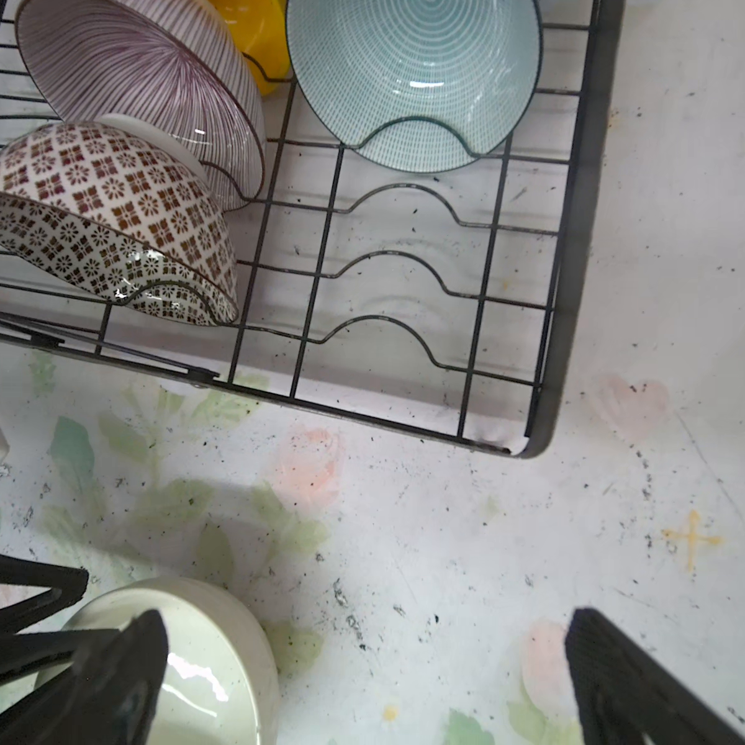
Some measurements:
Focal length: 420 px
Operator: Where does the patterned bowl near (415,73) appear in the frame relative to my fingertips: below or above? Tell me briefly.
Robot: In the frame, the patterned bowl near (415,73) is above the fingertips.
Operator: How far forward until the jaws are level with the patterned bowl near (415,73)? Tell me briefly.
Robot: Approximately 0.213 m.
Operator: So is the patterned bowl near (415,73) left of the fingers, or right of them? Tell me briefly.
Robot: Right!
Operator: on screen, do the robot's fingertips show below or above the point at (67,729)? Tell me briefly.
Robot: The robot's fingertips appear above the point at (67,729) in the image.
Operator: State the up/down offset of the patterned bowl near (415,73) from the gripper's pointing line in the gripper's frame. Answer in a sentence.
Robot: You need 0.132 m up.
